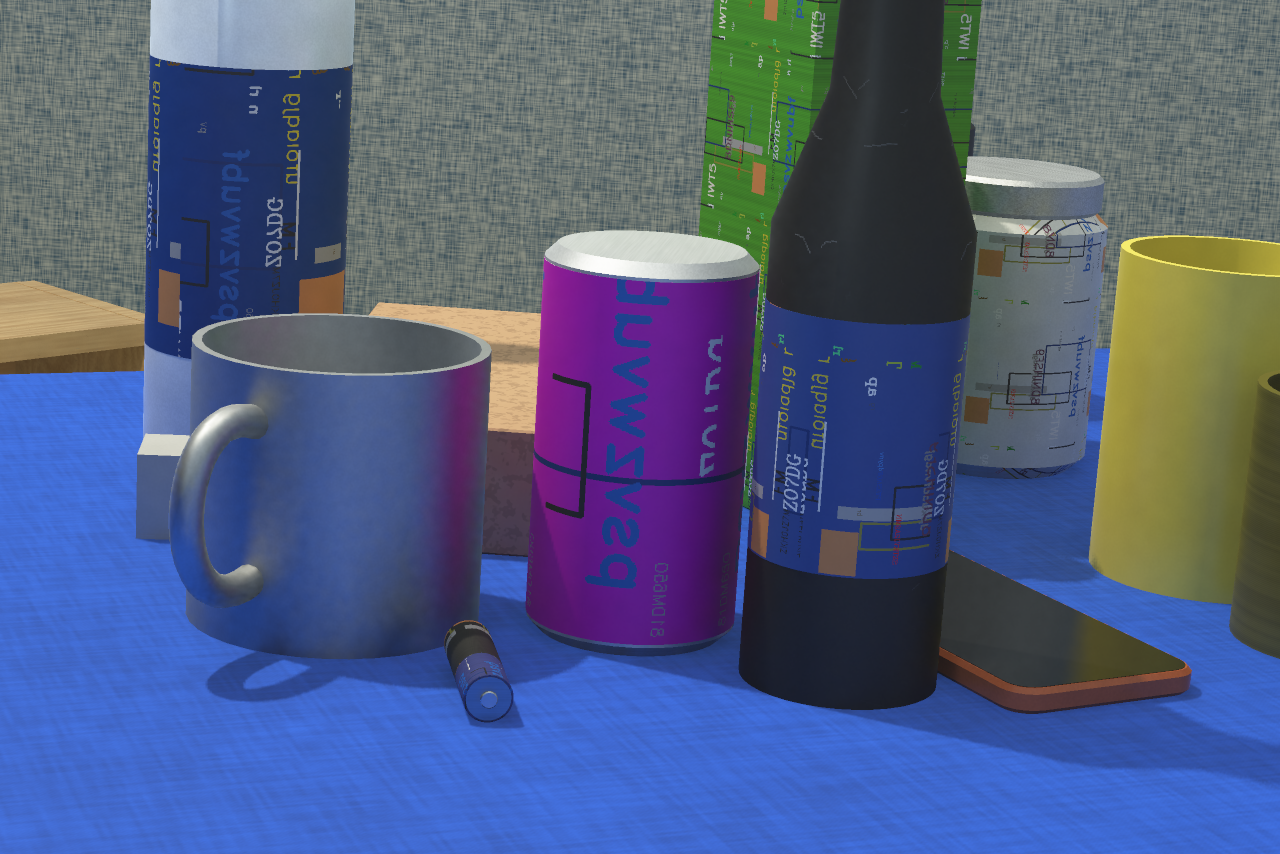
the jar located at (1031, 316) vs the battery located at (478, 671) nearer	battery
camera range gap the spot at (83, 68) over the spot at (953, 391) (cm)	306
the spot at (948, 96) or the can located at (640, 440) nearer camera	can located at (640, 440)
the mug located at (332, 484) z distance from camera (cm)	78
the spot at (1017, 823) z-depth (cm)	70
range to the spot at (1177, 553) (cm)	91
the spot at (457, 686) range from camera (cm)	76
